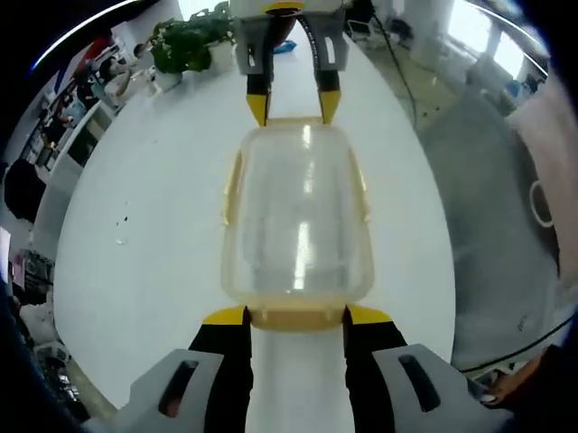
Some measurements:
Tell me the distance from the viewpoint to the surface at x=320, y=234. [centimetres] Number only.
21.1
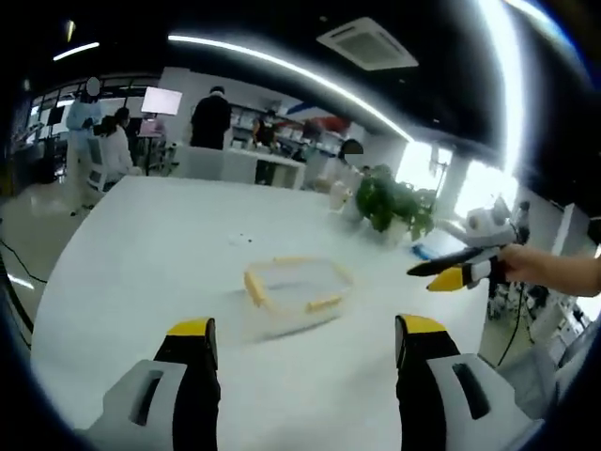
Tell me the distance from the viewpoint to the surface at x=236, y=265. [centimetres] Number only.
39.3
